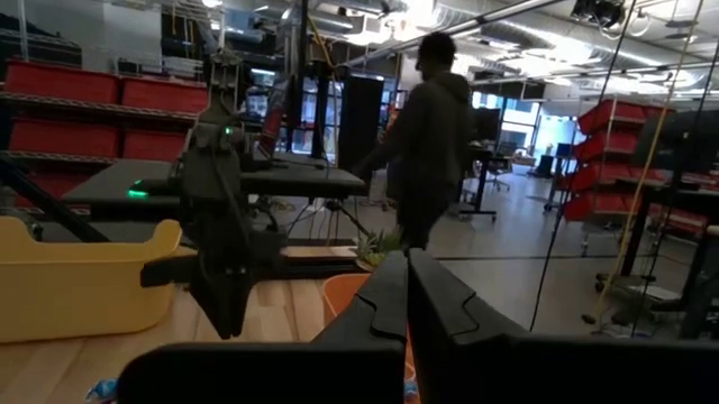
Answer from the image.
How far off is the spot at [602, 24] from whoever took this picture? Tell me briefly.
Approximately 15.8 ft.
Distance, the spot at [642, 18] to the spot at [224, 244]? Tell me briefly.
Straight line: 18.9 ft.
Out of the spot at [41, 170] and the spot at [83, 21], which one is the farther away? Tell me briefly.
I'd go with the spot at [83, 21].
